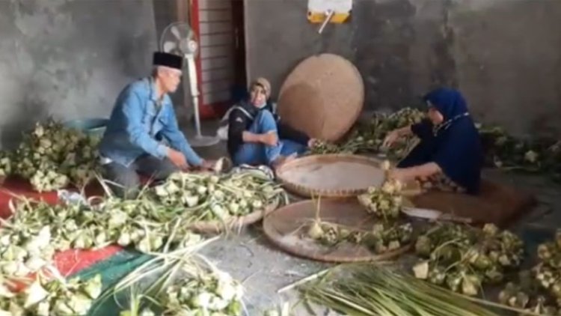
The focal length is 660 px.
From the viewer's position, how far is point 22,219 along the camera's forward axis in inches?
121

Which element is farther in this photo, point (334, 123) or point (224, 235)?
point (334, 123)

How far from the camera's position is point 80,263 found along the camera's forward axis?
2.89 metres

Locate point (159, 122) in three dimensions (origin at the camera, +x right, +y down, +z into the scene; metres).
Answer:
(-0.71, -0.21, 3.88)

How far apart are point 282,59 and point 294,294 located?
325cm

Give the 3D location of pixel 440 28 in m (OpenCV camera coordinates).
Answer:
(1.15, -0.93, 4.75)

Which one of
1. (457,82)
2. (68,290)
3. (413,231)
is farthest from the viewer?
(457,82)

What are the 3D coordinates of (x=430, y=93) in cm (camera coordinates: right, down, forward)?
(81, -34, 354)

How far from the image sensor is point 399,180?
3408 mm

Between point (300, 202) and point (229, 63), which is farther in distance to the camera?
point (229, 63)

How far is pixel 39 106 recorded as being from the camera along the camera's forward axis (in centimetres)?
486

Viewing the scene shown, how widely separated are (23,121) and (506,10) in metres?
3.49

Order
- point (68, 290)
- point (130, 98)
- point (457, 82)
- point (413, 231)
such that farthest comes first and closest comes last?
point (457, 82)
point (130, 98)
point (413, 231)
point (68, 290)

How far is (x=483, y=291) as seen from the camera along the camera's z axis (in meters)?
2.56

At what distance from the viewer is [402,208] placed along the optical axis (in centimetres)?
327

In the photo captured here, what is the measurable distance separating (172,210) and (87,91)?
90.8 inches

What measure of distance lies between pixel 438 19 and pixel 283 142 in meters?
1.44

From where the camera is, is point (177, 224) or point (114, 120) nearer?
point (177, 224)

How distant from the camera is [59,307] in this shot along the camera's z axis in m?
2.32

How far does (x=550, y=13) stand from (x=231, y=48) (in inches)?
113

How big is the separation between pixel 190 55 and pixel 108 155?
4.76 feet

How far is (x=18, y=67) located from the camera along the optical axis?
4672 mm

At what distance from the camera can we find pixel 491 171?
4.16 m
